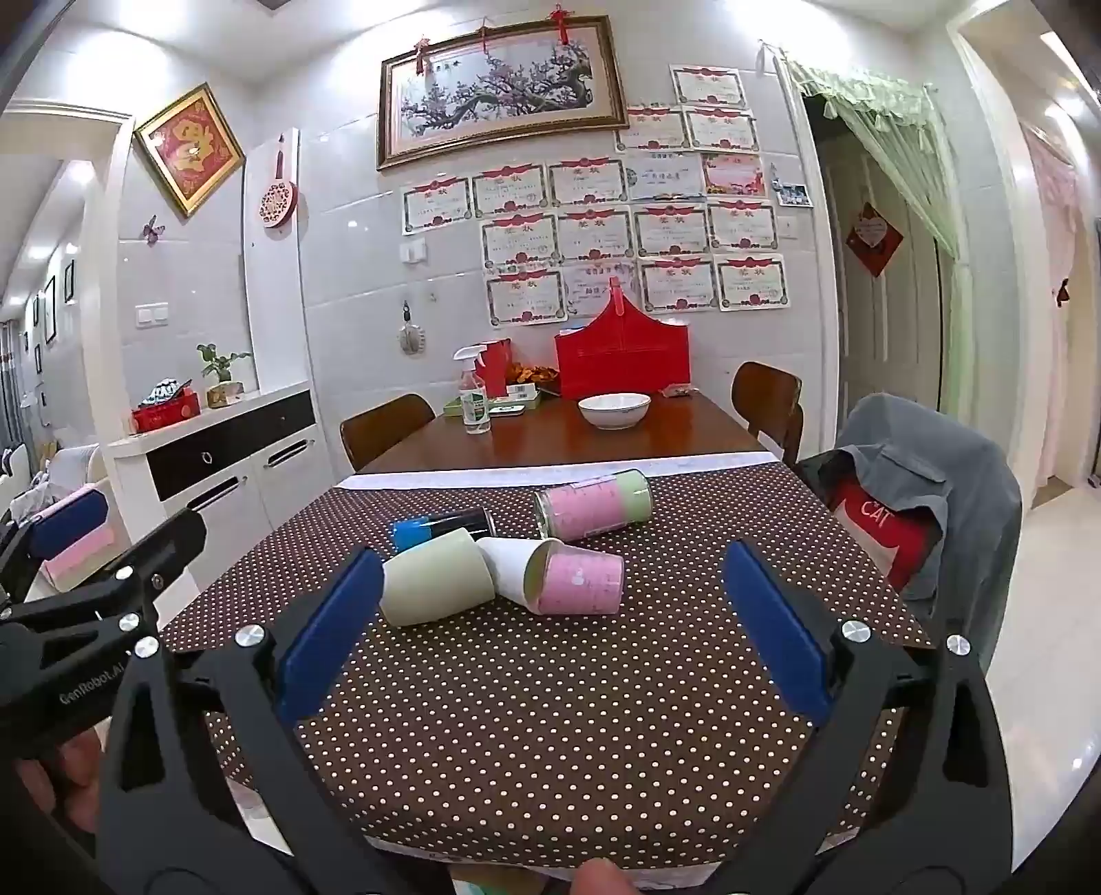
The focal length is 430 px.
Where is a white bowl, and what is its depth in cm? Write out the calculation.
Position in the image: (610, 412)
Edge pixels: (581, 411), (647, 411)
Size in the image = 647 - 581 = 66 px
Real size ~ 15.0 cm
Distance = focal length * real size / size in the image = 430 * 15.0 / 66 = 97.7 cm
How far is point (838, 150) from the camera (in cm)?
163.2
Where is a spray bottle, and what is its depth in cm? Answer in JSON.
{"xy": [472, 386], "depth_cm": 105.2}
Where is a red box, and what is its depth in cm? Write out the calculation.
Position in the image: (625, 352)
Edge pixels: (555, 341), (687, 331)
Size in the image = sqrt((687 - 555)**2 + (341 - 331)**2) = 132 px
Real size ~ 41.4 cm
Distance = focal length * real size / size in the image = 430 * 41.4 / 132 = 134.9 cm
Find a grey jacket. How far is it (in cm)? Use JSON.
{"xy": [912, 455], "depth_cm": 54.2}
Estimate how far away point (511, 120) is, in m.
1.270
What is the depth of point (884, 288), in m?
1.677
